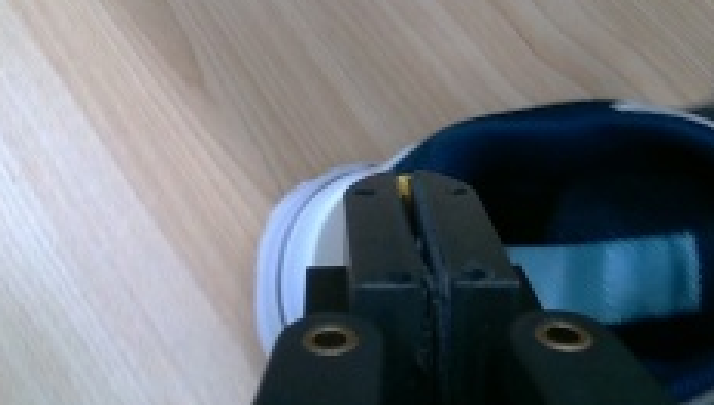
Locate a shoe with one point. (653, 273)
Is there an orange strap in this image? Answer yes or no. no
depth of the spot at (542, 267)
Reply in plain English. The scene depth at the spot at (542, 267) is 15.7 cm.
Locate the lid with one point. I can't spot any lid.
